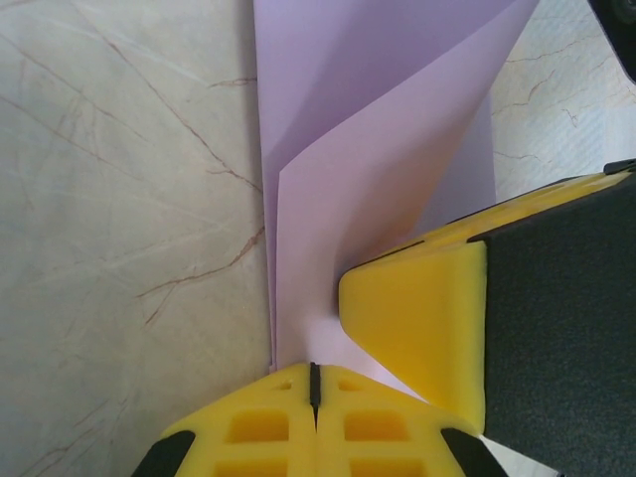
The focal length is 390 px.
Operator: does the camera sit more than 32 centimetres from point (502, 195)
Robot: No
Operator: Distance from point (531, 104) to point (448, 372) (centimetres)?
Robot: 13
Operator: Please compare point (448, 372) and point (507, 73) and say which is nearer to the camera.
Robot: point (448, 372)
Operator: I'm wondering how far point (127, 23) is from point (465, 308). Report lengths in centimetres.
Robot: 7
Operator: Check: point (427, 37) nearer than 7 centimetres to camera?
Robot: No
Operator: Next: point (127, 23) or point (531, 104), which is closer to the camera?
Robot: point (127, 23)
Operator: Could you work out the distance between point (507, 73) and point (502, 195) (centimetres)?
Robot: 4
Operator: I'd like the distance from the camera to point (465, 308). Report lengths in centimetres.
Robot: 7
